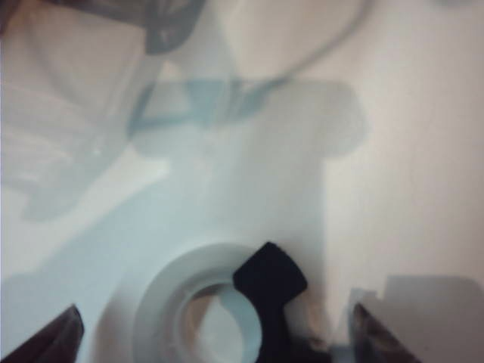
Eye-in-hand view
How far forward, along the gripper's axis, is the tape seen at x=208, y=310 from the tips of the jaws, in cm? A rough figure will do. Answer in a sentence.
For the fingertips to be even with the tape seen at x=208, y=310, the arm must advance 1 cm.
